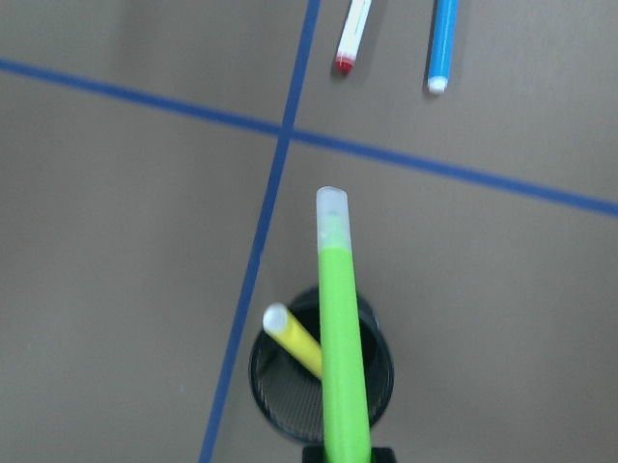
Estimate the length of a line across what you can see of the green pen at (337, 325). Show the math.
Physical size ≈ 1.5 cm
Edges: (320, 327), (359, 323)
Size in the image = √((359 - 320)² + (327 - 323)²) = 39 px
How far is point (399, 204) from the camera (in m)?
0.37
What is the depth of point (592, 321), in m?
0.34
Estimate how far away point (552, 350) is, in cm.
34.6
